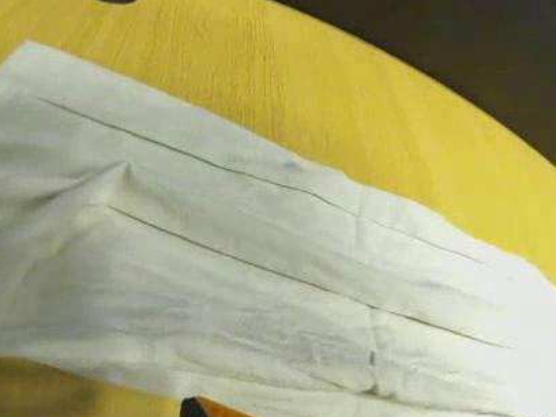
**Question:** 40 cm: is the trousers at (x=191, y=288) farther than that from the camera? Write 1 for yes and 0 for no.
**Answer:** 0

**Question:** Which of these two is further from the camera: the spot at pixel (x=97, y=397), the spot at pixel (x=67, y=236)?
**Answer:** the spot at pixel (x=67, y=236)

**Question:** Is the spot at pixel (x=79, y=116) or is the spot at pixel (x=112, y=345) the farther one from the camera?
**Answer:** the spot at pixel (x=79, y=116)

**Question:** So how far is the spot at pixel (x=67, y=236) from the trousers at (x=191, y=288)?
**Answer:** 6.9 cm

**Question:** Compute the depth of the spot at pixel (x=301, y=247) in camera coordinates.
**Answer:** 26.9 cm

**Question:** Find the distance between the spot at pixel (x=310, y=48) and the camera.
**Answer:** 47.2 cm

